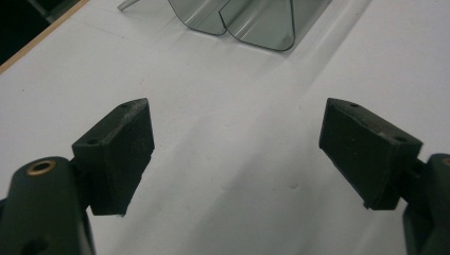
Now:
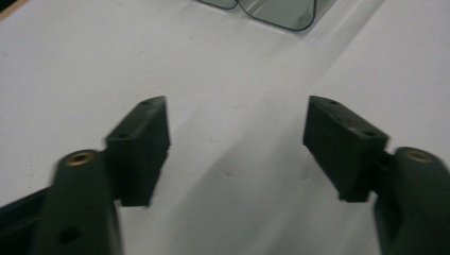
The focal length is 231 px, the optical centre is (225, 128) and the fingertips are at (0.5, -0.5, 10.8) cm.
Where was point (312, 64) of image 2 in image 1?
[297, 81]
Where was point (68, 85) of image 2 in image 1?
[76, 114]
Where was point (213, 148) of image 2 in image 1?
[210, 164]
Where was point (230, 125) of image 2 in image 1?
[224, 142]
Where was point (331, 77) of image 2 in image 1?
[315, 91]
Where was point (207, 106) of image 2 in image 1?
[203, 126]
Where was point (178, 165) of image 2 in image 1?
[178, 182]
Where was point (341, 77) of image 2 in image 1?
[324, 91]
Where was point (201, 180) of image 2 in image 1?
[199, 195]
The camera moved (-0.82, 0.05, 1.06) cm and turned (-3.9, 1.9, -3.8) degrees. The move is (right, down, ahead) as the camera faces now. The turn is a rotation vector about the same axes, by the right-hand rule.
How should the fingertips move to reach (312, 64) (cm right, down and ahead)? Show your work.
Same point in image 1: (297, 81)
Lens distortion: small
With the camera's turn undone = (297, 81) rotated by (3.9, -1.9, 3.8) degrees = (293, 70)
Shift in x = 293 - 312 = -19 px
Pixels from centre = 293 - 225 = 68 px
Depth = (focal length * move right - pixels from centre * move ahead) / shift = (231 * (-0.82) - 68 * 1.06) / (-19) = (-189.42 - 72.08) / (-19) = -261.5 / (-19) = 13.8 cm
Right of the camera = (x - centre x) * depth / focal length = (312 - 225) * 13.8 / 231 = 5.2 cm
Down from the camera = (y - centre y) * depth / focal length = (64 - 128) * 13.8 / 231 = -3.8 cm
Offset = (right, down, depth) - fingertips = (5.2, -3.8, 13.8) - (0.5, -0.5, 10.8) = (4.7, -3.3, 3.0) cm
Is that point where the fingertips would close? no
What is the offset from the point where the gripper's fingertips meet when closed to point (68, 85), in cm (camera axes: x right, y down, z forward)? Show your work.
Same point in image 1: (76, 114)
Lens distortion: small
With the camera's turn undone = (76, 114) rotated by (3.9, -1.9, 3.8) degrees = (65, 87)
Shift in x = 65 - 68 = -3 px, too small to triangulate
Depth ~ 18.8 cm
Right of the camera = (x - centre x) * depth / focal length = (68 - 225) * 18.8 / 231 = -12.8 cm
Down from the camera = (y - centre y) * depth / focal length = (85 - 128) * 18.8 / 231 = -3.5 cm
Offset = (right, down, depth) - fingertips = (-12.8, -3.5, 18.8) - (0.5, -0.5, 10.8) = (-13.3, -3.0, 8.0) cm
Is that point where the fingertips would close? no
